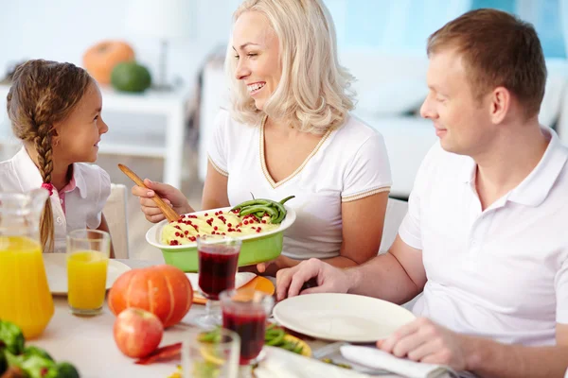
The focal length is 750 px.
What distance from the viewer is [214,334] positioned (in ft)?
3.31

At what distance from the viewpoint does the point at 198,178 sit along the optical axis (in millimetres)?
5574

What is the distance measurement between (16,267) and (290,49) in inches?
41.7

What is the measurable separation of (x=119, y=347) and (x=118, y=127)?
16.8 feet

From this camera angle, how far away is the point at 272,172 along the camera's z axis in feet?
6.89

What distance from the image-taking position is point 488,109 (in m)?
1.46

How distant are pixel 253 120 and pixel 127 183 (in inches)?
123

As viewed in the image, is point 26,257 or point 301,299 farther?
point 301,299

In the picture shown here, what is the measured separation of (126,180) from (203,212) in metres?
3.53

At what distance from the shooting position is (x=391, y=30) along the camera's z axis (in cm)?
566

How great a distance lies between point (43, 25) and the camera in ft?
19.7

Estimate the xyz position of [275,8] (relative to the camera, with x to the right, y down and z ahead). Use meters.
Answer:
(-0.02, -0.49, 2.01)

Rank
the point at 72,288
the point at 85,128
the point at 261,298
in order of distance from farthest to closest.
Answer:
the point at 85,128 > the point at 72,288 > the point at 261,298

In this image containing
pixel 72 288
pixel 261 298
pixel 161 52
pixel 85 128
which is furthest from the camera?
pixel 161 52

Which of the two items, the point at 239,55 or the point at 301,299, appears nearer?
the point at 301,299

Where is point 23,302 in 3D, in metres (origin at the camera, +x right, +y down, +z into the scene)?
(-0.43, 0.19, 1.22)

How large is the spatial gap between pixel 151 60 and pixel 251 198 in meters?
4.11

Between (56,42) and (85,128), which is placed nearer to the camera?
(85,128)

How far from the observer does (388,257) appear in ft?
5.81

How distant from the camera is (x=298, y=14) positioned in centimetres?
202

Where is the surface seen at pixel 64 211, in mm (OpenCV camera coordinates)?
(-590, 60, 2020)

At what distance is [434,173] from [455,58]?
35 centimetres

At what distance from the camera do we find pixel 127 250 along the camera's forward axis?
2270 mm
